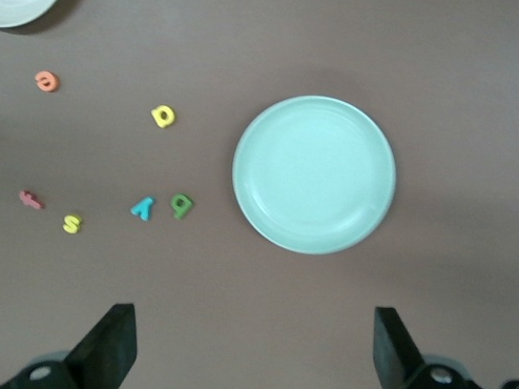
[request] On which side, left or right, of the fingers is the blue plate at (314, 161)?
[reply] right
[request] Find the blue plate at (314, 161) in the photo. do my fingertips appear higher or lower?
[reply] Lower
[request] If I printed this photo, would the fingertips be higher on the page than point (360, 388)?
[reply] Yes
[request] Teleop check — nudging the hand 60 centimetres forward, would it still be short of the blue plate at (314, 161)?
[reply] No
